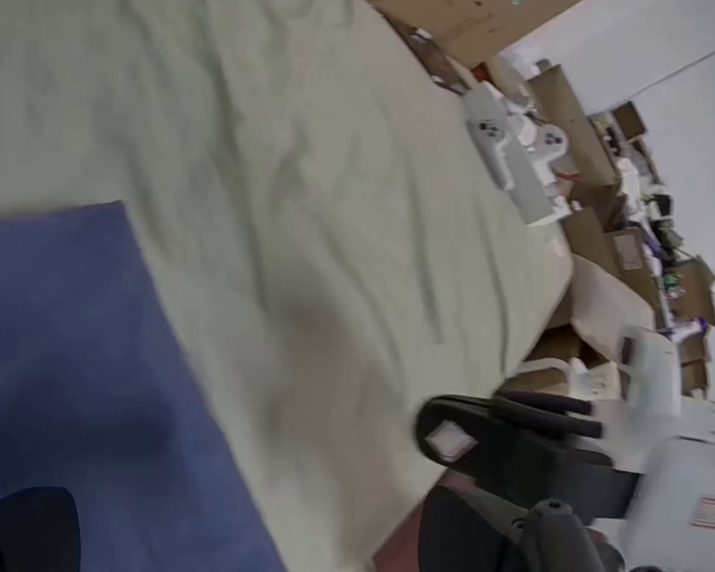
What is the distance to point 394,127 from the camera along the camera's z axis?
0.429 meters

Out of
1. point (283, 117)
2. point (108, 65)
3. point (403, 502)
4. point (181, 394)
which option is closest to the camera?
point (181, 394)

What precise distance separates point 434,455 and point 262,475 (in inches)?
3.86

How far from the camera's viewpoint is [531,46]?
1.995 m

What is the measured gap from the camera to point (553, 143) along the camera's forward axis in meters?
0.780

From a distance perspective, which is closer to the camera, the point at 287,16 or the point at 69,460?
the point at 69,460

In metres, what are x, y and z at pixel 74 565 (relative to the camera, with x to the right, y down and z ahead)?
(-0.067, 0.072, 0.069)

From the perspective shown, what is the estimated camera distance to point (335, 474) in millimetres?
210

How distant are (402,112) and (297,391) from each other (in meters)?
0.381

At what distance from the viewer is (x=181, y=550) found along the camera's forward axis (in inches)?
4.92

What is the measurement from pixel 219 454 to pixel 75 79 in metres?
0.209

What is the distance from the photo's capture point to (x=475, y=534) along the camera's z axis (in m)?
0.080

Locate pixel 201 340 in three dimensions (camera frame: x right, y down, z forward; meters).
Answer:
(-0.071, 0.025, 0.176)

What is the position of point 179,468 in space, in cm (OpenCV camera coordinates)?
(-6.7, 7.2, 13.8)

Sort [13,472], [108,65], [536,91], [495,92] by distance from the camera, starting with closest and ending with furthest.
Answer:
[13,472], [108,65], [495,92], [536,91]

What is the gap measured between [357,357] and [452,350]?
12.8cm

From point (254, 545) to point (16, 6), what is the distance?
0.327 metres

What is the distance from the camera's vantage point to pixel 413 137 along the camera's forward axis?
45.9cm

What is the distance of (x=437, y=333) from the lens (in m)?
0.339

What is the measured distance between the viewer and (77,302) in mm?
128

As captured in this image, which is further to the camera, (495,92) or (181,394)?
(495,92)

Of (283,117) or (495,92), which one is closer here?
(283,117)

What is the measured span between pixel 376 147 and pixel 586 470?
1.027 feet
